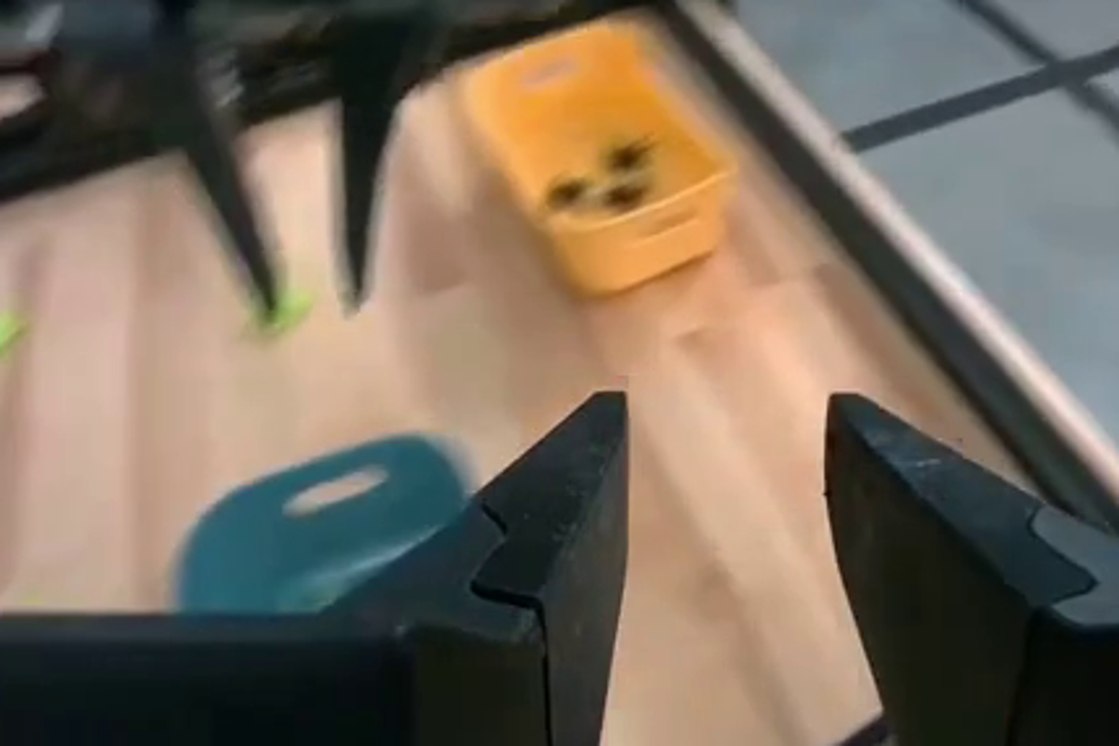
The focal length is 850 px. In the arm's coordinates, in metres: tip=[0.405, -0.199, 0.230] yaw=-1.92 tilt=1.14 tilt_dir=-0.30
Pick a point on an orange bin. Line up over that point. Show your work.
Orange bin: at (606, 186)
Where the gripper would land: below the picture
Error right in the picture ≈ -0.066 m
Error up in the picture ≈ 0.315 m
Picture right, in the arm's axes = (cos(yaw), sin(yaw)) = (cos(-1.92), sin(-1.92)) = (-0.342, -0.940)
Picture up, in the arm's axes = (-sin(yaw), cos(yaw)) = (0.940, -0.342)
Move = error right × picture right + error up × picture up = -0.066 × (-0.342, -0.940) + 0.315 × (0.940, -0.342) = (0.319, -0.046) m
Target = tip + move = (0.405, -0.199) + (0.319, -0.046) = (0.724, -0.245) m
Length of the move = √(0.319² + (-0.046)²) = 0.322 m
Lined up before the move (within 0.02 m)? 0.322 ≥ 0.02, so no
